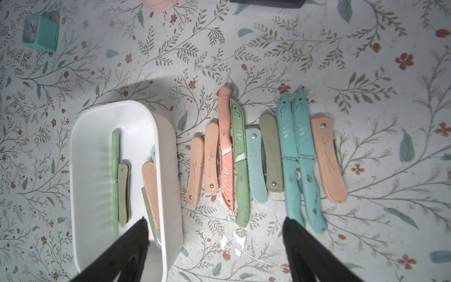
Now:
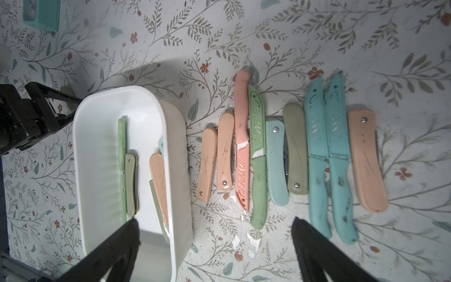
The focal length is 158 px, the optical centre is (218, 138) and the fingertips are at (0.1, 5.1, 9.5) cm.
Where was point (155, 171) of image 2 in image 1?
[147, 178]
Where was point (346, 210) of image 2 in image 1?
[315, 203]
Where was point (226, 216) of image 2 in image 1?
[214, 217]
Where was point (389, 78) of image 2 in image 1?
[340, 92]
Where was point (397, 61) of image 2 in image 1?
[345, 79]
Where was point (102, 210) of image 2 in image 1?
[94, 220]
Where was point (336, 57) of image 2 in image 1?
[299, 76]
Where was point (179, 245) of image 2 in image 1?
[169, 246]
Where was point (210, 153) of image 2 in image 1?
[198, 159]
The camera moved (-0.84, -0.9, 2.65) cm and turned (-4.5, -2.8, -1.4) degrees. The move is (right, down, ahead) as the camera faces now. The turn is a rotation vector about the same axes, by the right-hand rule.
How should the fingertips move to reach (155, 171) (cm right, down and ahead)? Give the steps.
Same point in image 1: (147, 178)
Lens distortion: small
Corrected for the turn = (147, 178) rotated by (4.5, 2.8, 1.4) degrees = (156, 163)
Parallax in y = 163 - 171 = -8 px, too small to triangulate
Depth by eye ~ 24.1 cm
Right of the camera ~ -9.6 cm
Down from the camera ~ 4.7 cm
Offset = (right, down, depth) - fingertips = (-9.6, 4.7, 24.1) - (0.1, 5.1, 9.5) = (-9.7, -0.4, 14.6) cm
Between the fingers? no
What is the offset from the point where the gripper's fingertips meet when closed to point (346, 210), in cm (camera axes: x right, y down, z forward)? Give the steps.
Same point in image 1: (315, 203)
Lens distortion: small
Corrected for the turn = (315, 203) rotated by (4.5, 2.8, 1.4) degrees = (321, 193)
Parallax in x = 321 - 346 = -25 px
Pixels from centre = 321 - 218 = 103 px
Depth = (focal length * move right - pixels from centre * move ahead) / parallax = (158 * (-0.84) - 103 * 2.65) / (-25) = (-132.72 - 272.95) / (-25) = -405.67 / (-25) = 16.2 cm
Right of the camera ~ 13.1 cm
Down from the camera ~ 6.9 cm
Offset = (right, down, depth) - fingertips = (13.1, 6.9, 16.2) - (0.1, 5.1, 9.5) = (13.0, 1.8, 6.7) cm
Between the fingers? no
